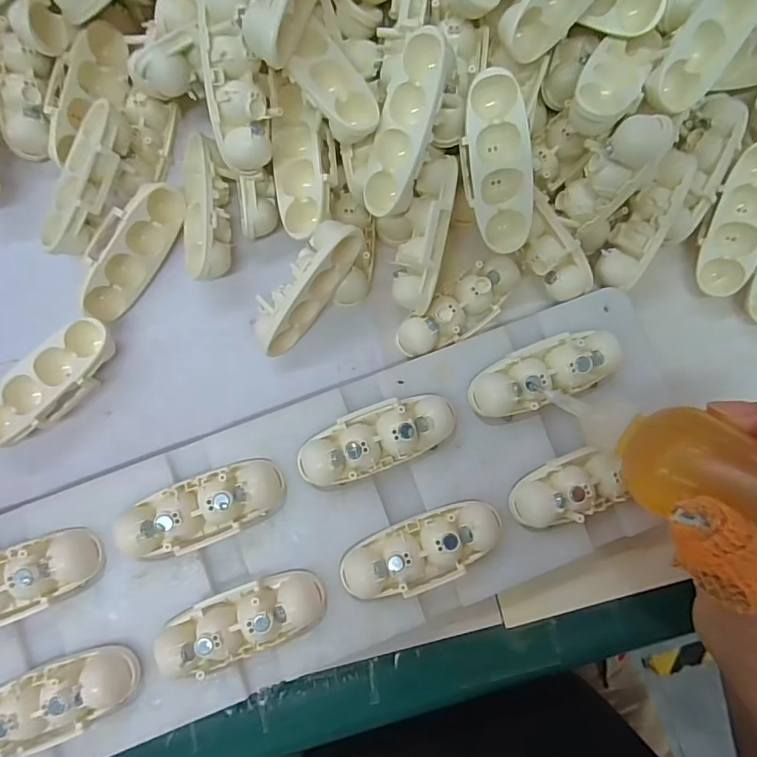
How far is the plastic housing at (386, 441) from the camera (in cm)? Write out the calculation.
Edge pixels: (298, 468), (452, 409)
True span ≈ 6.5 cm
Span in pixels = √((452 − 298)² + (468 − 409)²) = 165 px
Focal length ≈ 510 px
Distance from the camera = focal length × true span ÷ span in pixels = 510 × 6.5 ÷ 165 = 20.1 cm
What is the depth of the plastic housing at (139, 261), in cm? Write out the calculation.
Edge pixels: (172, 186), (95, 318)
True span ≈ 6.4 cm
Span in pixels = √((172 − 95)² + (318 − 186)²) = 153 px
Distance from the camera = focal length × true span ÷ span in pixels = 510 × 6.4 ÷ 153 = 21.3 cm
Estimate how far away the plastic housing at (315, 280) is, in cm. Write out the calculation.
Edge pixels: (359, 229), (261, 345)
True span ≈ 6.3 cm
Span in pixels = √((359 − 261)² + (345 − 229)²) = 152 px
Distance from the camera = focal length × true span ÷ span in pixels = 510 × 6.3 ÷ 152 = 21.1 cm
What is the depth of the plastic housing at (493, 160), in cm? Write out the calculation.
Edge pixels: (499, 67), (499, 254)
True span ≈ 7.4 cm
Span in pixels = 254 − 67 = 187 px
Distance from the camera = focal length × true span ÷ span in pixels = 510 × 7.4 ÷ 187 = 20.2 cm
